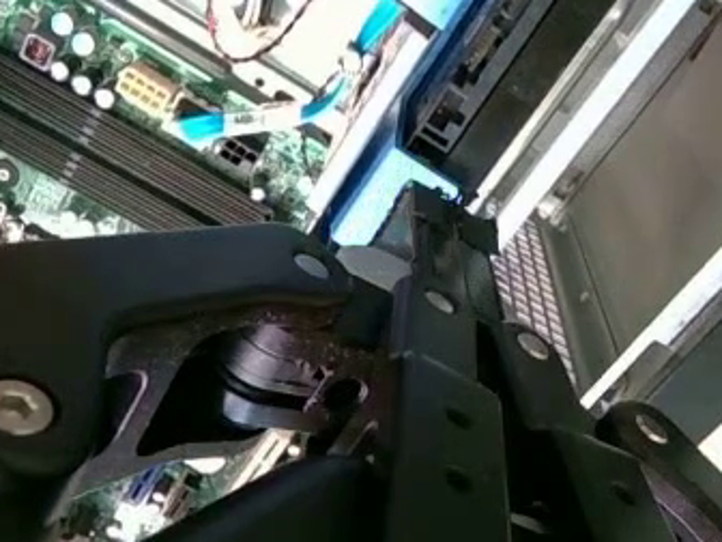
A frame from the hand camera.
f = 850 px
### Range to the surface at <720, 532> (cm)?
10.2 cm.

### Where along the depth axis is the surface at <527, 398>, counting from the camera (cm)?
11.4 cm.

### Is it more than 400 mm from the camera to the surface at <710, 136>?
No.

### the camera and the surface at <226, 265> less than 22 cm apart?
Yes.

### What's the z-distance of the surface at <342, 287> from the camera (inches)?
4.5 in.

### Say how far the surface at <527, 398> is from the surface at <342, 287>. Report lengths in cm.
2.9 cm.

